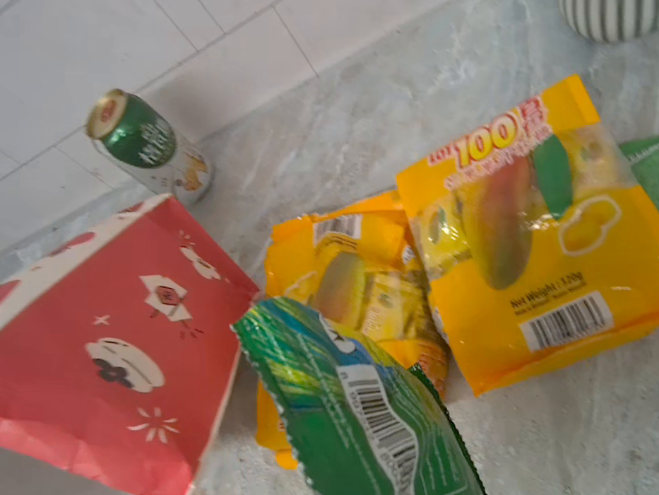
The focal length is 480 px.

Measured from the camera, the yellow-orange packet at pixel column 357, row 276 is 32.4 cm away.
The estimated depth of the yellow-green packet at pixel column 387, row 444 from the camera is 10.3 cm.
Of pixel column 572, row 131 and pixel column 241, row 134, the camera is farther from pixel column 241, row 134.
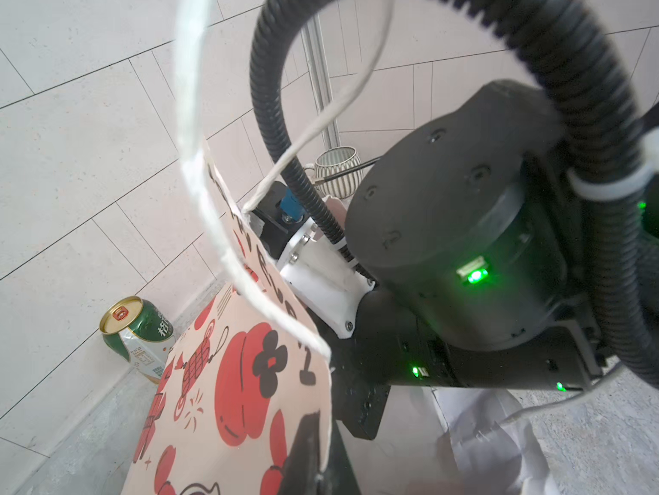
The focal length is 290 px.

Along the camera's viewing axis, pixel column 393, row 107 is 70.2 cm out.
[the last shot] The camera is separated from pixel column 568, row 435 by 26.2 cm.
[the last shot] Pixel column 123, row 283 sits 42.3 cm from the camera.
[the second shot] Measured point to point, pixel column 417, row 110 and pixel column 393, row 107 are 5.7 cm apart.
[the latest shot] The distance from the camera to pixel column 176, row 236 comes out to 48.7 cm.
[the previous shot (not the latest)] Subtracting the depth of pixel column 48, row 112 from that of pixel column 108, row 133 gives -12.7 cm.
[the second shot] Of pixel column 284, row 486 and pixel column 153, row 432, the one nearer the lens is pixel column 284, row 486.
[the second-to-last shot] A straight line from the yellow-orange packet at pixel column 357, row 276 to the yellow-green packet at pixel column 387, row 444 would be 22.3 cm long.
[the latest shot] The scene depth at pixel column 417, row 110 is 68.2 cm.
